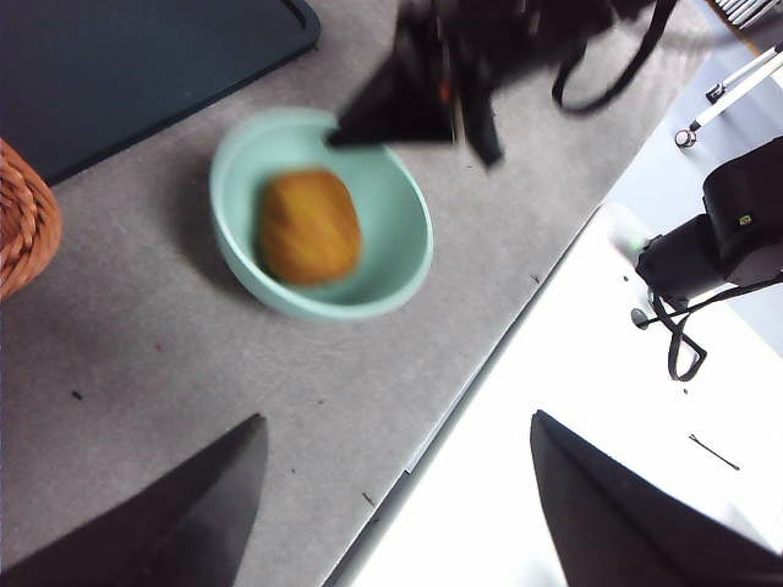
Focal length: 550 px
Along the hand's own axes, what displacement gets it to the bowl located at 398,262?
0.003 metres to the left, 0.029 metres down and 0.219 metres forward
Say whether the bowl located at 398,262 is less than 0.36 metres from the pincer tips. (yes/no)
Yes
